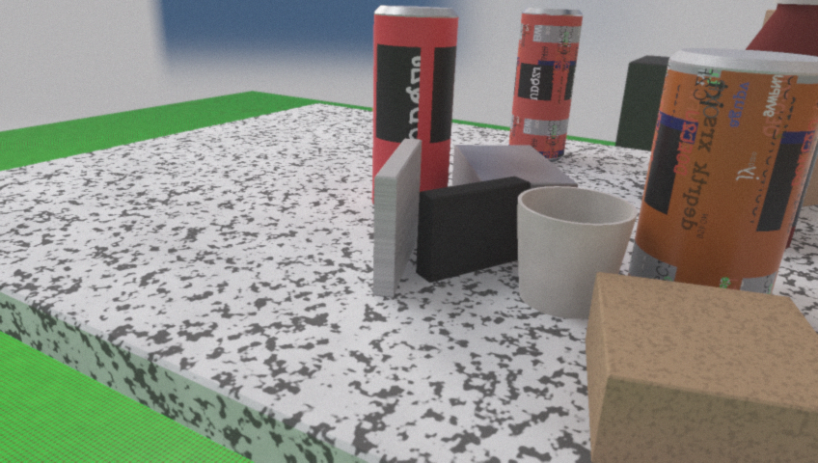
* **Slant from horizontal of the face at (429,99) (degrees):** 90°
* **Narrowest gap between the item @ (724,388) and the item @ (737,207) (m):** 0.027 metres
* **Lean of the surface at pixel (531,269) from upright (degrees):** 7°
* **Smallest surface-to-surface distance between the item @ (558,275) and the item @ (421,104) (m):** 0.096 metres
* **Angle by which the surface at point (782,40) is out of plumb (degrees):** 26°
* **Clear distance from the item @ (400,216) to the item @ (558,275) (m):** 0.056 metres
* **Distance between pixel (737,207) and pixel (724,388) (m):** 0.106 metres
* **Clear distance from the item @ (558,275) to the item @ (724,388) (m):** 0.015 metres
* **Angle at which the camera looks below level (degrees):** 22°
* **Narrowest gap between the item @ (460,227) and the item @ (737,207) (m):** 0.058 metres
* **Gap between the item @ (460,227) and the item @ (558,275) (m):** 0.017 metres
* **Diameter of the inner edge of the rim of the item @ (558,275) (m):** 0.052 metres
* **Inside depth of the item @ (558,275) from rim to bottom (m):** 0.046 metres
